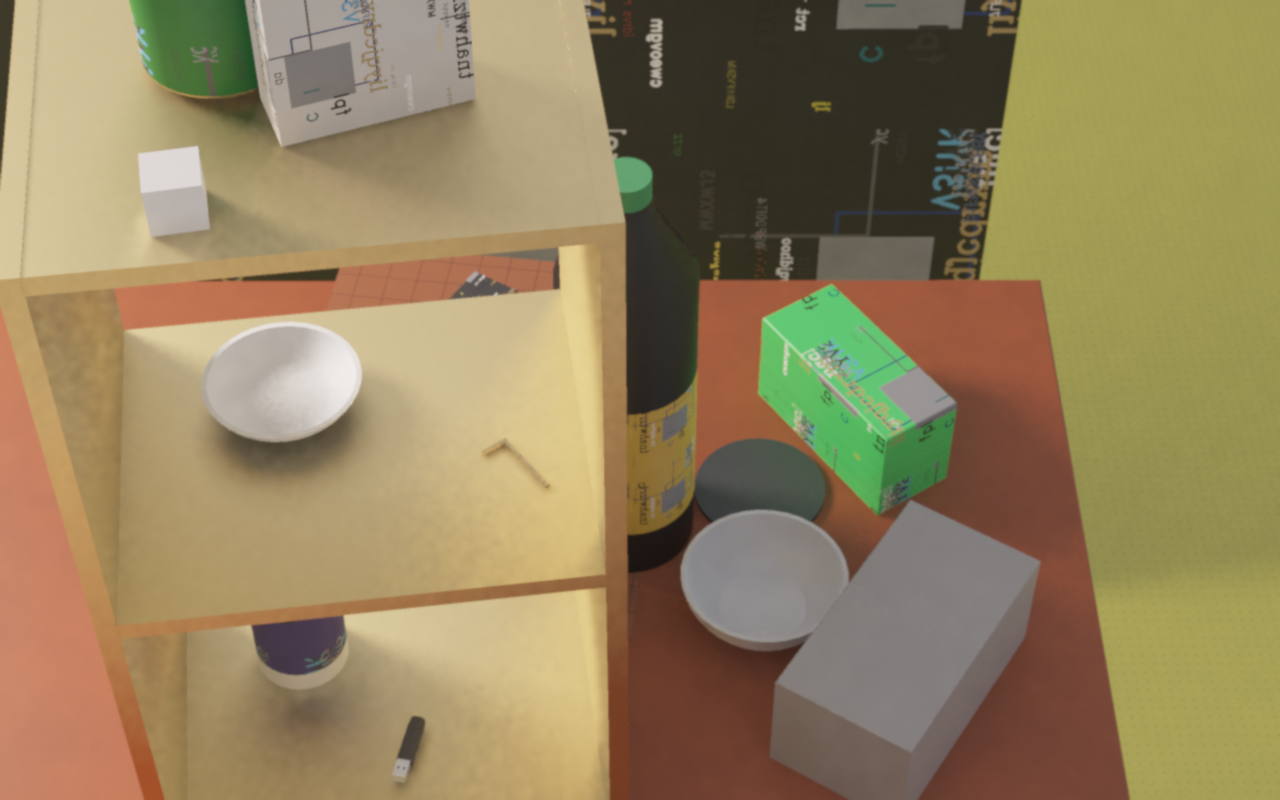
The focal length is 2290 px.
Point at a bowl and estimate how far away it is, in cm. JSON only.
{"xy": [762, 578], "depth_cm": 150.2}
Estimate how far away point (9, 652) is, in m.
1.466
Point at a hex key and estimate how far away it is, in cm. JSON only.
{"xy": [518, 457], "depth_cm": 123.3}
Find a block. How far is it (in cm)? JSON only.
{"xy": [173, 191], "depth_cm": 97.9}
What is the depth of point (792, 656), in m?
1.464
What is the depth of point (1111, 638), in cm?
239.5
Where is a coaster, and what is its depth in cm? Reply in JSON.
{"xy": [759, 480], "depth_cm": 155.9}
